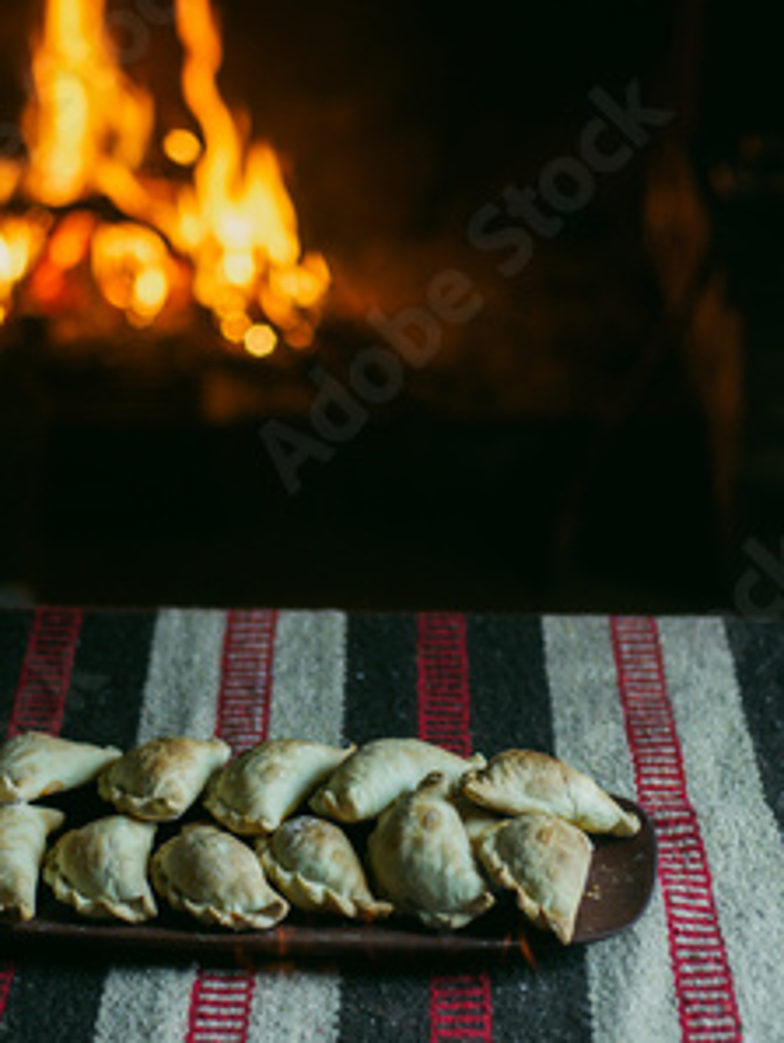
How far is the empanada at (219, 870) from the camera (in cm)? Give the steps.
Opposite edges: (154, 850), (287, 913)
Actual size ≈ 9.8 cm
Apparent size = √((287 − 154)² + (913 − 850)²) = 147 px
Focal length ≈ 1680 px
Depth = focal length × actual size ÷ apparent size = 1680 × 9.8 ÷ 147 = 112.0 cm
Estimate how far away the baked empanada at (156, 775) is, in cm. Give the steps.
Opposite edges: (103, 769), (220, 768)
Actual size ≈ 8.4 cm
Apparent size = √((220 − 103)² + (769 − 768)²) = 117 px
Depth = focal length × actual size ÷ apparent size = 1680 × 8.4 ÷ 117 = 120.6 cm
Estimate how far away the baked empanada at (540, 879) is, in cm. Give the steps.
Opposite edges: (560, 819), (560, 943)
Actual size ≈ 8.3 cm
Apparent size = 943 − 819 = 124 px
Depth = focal length × actual size ÷ apparent size = 1680 × 8.3 ÷ 124 = 112.5 cm
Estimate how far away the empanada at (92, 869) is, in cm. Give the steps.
Opposite edges: (42, 869), (148, 869)
Actual size ≈ 7.2 cm
Apparent size = 148 − 42 = 106 px
Depth = focal length × actual size ÷ apparent size = 1680 × 7.2 ÷ 106 = 114.1 cm
